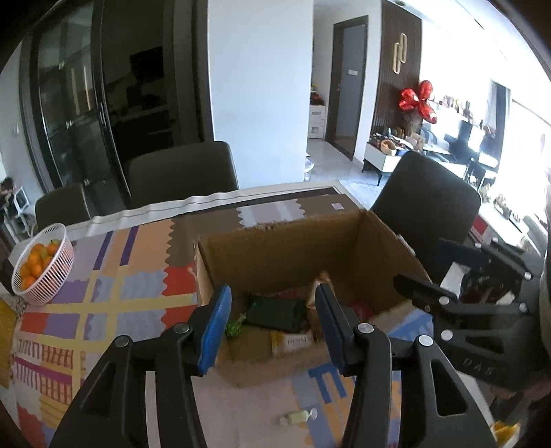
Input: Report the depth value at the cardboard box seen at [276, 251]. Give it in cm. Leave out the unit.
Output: 27.1
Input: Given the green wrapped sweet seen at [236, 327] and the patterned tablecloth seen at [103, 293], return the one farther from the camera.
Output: patterned tablecloth
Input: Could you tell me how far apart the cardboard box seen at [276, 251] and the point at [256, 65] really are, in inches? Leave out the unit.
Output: 45.6
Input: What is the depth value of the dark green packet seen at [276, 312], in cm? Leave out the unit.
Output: 29.0
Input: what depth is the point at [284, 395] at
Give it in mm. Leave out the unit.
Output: 222
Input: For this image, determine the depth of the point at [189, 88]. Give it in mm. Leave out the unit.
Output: 1015
